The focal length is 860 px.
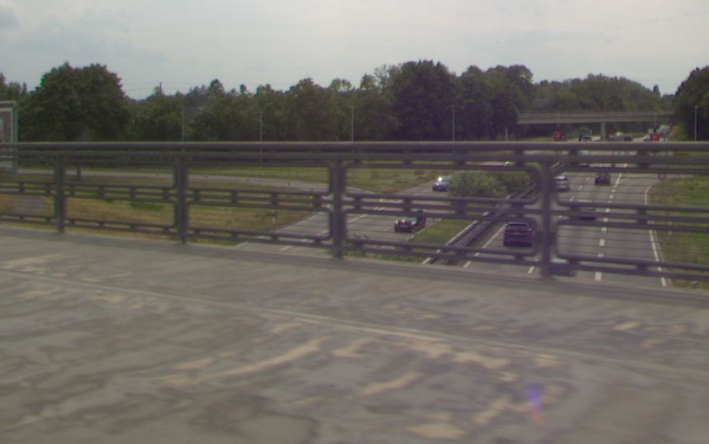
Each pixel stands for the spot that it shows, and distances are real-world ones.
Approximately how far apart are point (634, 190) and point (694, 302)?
34.1 metres

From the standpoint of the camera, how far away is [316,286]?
714 centimetres

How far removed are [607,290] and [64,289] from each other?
36273mm

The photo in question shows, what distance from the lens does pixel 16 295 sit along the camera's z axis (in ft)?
23.9

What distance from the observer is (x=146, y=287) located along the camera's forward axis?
7.39 m

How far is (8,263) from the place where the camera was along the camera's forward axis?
8829mm

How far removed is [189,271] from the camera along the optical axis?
26.3ft

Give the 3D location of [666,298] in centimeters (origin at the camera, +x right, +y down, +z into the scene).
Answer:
(1459, 347, 3883)

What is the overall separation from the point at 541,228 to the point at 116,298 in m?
3.35

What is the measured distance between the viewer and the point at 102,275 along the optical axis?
26.4ft

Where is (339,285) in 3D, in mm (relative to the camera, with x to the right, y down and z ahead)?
(-97, 482, 7138)

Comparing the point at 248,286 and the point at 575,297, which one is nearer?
the point at 248,286

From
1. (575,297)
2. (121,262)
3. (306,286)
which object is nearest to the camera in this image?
(306,286)

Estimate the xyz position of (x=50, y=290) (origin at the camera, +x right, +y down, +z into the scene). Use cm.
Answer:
(-242, 50, 746)

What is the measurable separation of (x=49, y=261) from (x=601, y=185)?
5.48 meters

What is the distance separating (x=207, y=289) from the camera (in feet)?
23.5

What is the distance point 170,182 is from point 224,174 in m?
0.79

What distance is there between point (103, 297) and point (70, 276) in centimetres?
103

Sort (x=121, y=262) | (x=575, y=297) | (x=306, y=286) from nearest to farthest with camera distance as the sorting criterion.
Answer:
(x=306, y=286) < (x=121, y=262) < (x=575, y=297)

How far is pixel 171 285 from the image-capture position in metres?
7.41

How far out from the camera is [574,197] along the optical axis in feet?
21.3
